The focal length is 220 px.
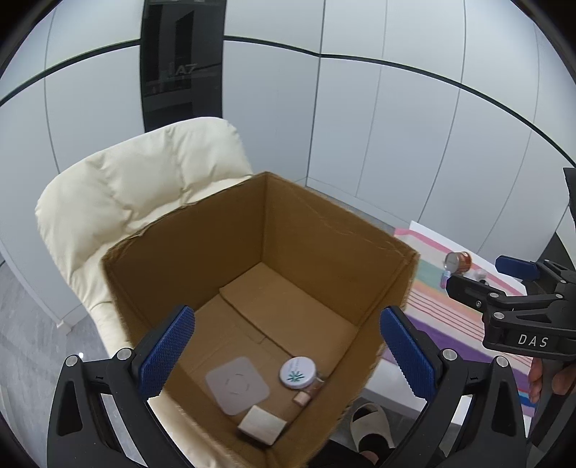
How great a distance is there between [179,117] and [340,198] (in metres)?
1.197

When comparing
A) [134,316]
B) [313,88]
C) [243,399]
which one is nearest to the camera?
[134,316]

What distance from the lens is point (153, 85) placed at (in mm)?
545

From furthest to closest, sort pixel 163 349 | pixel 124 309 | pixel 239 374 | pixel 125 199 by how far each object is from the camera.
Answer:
pixel 125 199 > pixel 239 374 > pixel 124 309 > pixel 163 349

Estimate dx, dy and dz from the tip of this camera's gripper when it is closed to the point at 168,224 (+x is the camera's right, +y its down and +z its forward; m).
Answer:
(-0.148, -0.059, 0.119)

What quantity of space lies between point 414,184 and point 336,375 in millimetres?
1237

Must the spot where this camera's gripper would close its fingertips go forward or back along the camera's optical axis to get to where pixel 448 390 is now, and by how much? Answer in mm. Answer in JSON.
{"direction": "back", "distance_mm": 87}

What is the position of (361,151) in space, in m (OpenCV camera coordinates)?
(0.478, -0.583, 1.265)

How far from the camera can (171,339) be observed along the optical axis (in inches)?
3.17

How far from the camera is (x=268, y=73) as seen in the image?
886 mm

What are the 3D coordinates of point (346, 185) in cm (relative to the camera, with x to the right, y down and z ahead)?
(42.0, -40.0, 147.4)

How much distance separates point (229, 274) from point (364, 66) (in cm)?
134.1

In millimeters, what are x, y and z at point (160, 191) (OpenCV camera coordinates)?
(-265, -108, 403)

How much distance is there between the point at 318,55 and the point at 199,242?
1444 millimetres

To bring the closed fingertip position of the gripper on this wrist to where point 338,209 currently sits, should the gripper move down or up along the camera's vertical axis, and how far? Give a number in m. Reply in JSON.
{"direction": "up", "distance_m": 0.082}

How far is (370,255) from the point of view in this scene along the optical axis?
30.3 centimetres

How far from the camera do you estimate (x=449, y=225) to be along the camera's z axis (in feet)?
3.522

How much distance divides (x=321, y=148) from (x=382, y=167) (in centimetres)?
46.0

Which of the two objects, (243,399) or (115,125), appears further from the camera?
(115,125)

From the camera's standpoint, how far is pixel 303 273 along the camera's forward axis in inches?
16.65

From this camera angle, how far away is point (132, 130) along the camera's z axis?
585 mm

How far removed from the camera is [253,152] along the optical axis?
113.5 cm

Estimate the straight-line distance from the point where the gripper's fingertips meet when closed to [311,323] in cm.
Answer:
28.9

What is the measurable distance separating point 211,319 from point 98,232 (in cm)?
26.4

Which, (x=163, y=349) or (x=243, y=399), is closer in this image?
(x=163, y=349)

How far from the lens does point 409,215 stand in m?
1.250

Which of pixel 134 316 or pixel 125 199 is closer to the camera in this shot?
pixel 134 316
